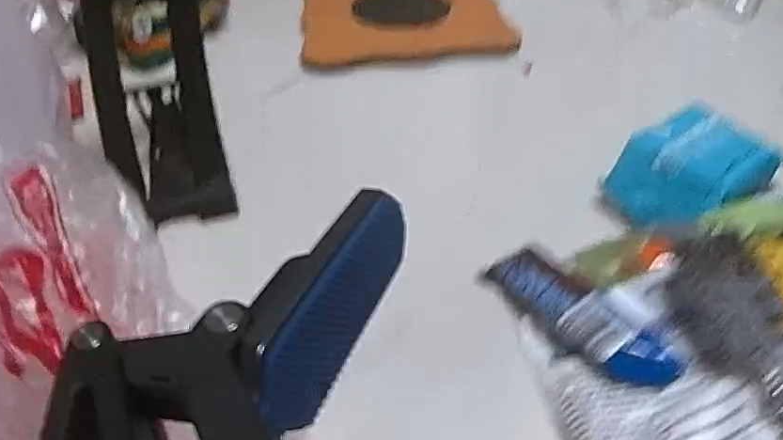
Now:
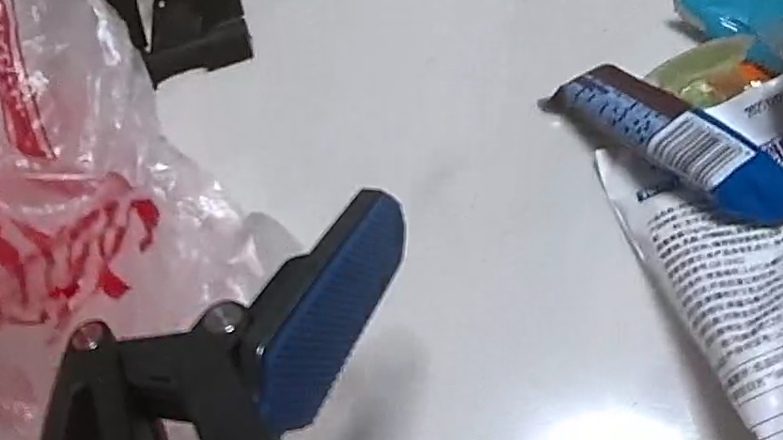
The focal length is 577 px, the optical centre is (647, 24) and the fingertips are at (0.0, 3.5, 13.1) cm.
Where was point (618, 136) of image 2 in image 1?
[537, 309]
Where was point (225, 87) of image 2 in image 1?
[216, 243]
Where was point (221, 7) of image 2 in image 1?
[209, 165]
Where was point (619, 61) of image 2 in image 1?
[545, 241]
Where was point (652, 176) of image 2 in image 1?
[563, 342]
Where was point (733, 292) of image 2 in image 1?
[616, 438]
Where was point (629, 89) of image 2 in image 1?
[546, 273]
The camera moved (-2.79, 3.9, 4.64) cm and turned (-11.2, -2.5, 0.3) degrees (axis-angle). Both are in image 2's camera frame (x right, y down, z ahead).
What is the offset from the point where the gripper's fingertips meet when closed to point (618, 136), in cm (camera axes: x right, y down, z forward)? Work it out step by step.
Same point in image 1: (537, 309)
Lens distortion: too large to triangulate
Estimated depth ≈ 20.6 cm
Right of the camera = (x − centre x) × depth / focal length = (618 − 647) × 20.6 / 577 = -1.0 cm
Down from the camera = (y − centre y) × depth / focal length = (136 − 24) × 20.6 / 577 = 4.0 cm
Offset = (right, down, depth) − fingertips = (-1.0, 4.0, 20.6) − (0.0, 3.5, 13.1) = (-1.0, 0.5, 7.5) cm
Between the fingers? no
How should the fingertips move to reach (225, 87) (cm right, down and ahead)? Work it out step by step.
Same point in image 1: (216, 243)
Lens distortion: too large to triangulate
Estimated depth ≈ 20.7 cm
Right of the camera ≈ -19.0 cm
Down from the camera ≈ 2.9 cm
Offset = (right, down, depth) − fingertips = (-19.0, 2.9, 20.7) − (0.0, 3.5, 13.1) = (-19.0, -0.6, 7.6) cm
Between the fingers? no
